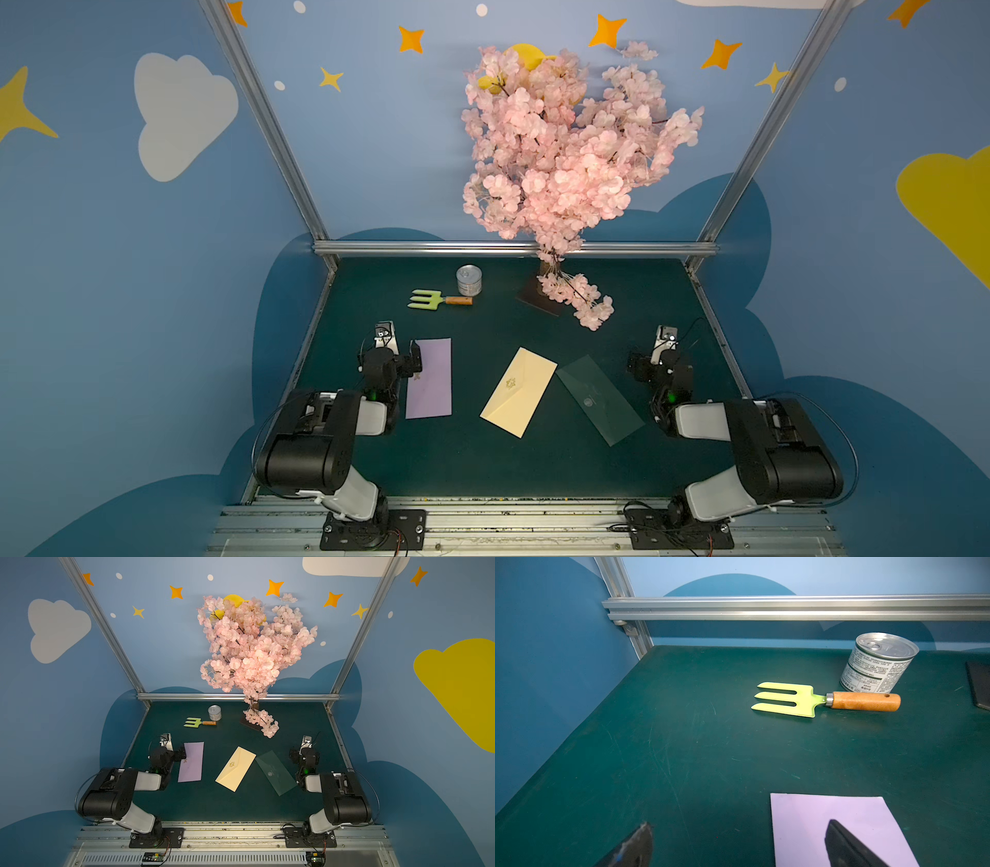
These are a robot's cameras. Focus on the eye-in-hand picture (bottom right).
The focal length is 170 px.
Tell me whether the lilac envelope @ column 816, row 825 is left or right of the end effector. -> right
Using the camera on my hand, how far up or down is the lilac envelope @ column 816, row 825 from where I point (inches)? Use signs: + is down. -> 2.5
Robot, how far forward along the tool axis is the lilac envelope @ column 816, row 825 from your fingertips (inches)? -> 1.6
